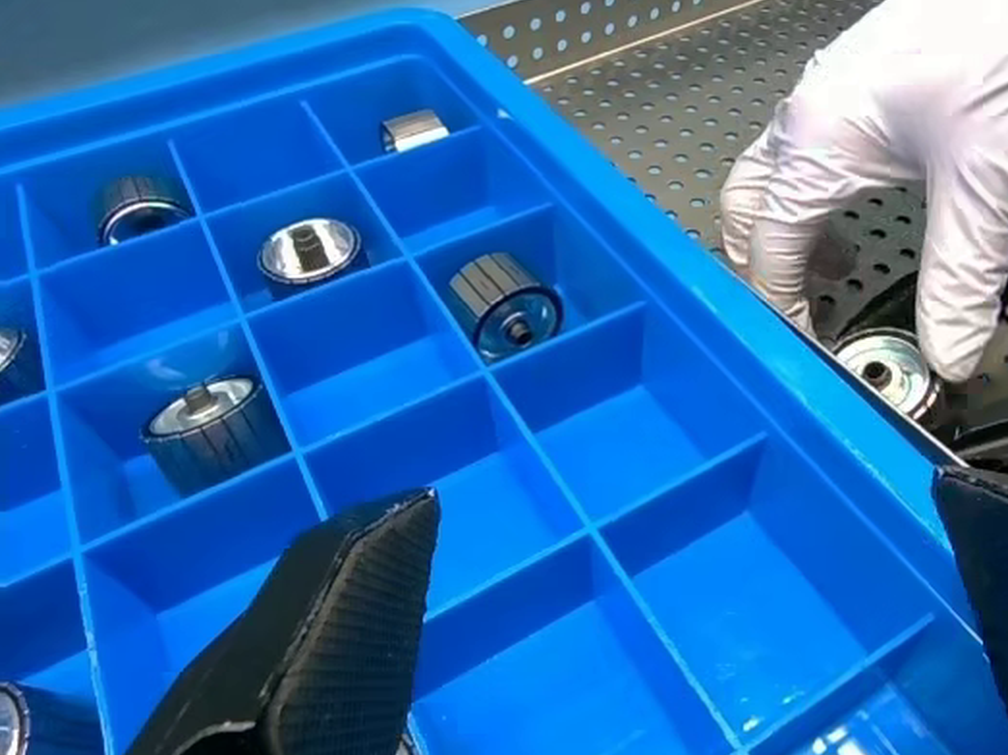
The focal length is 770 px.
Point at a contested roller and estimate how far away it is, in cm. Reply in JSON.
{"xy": [889, 362], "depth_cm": 23.5}
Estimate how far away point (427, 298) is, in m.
0.230
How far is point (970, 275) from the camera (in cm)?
20.7
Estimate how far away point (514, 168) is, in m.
0.260
